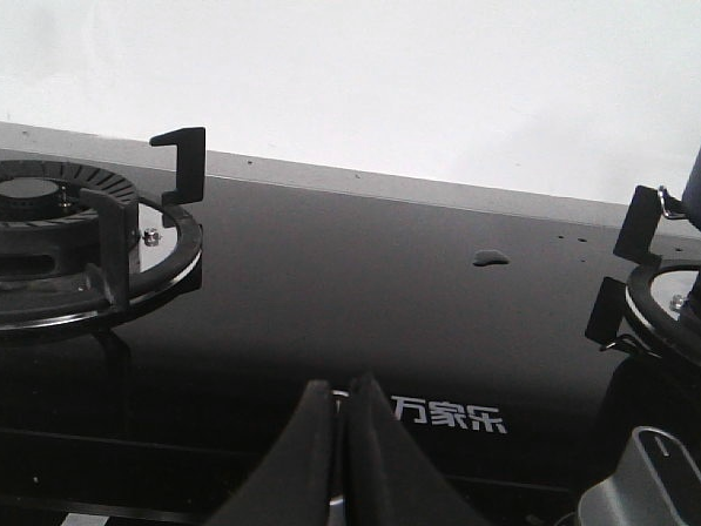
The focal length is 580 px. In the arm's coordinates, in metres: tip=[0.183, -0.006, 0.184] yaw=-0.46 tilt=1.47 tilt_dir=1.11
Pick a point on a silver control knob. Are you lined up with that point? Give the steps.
Silver control knob: pixel (648, 506)
Going straight down, the gripper lands: below the picture
Error right in the picture ~ 0.092 m
Error up in the picture ~ 0.026 m
Picture right, in the arm's axes = (cos(yaw), sin(yaw)) = (cos(-0.46), sin(-0.46)) = (0.896, -0.444)
Picture up, in the arm's axes = (-sin(yaw), cos(yaw)) = (0.444, 0.896)
Move = error right * picture right + error up * picture up = 0.092 * (0.896, -0.444) + 0.026 * (0.444, 0.896) = (0.094, -0.018) m
Goal = tip + move = (0.183, -0.006) + (0.094, -0.018) = (0.277, -0.024) m
Distance to move = sqrt(0.094**2 + (-0.018)**2) = 0.096 m
Lined up (within 0.02 m)? 0.096 >= 0.02, so no
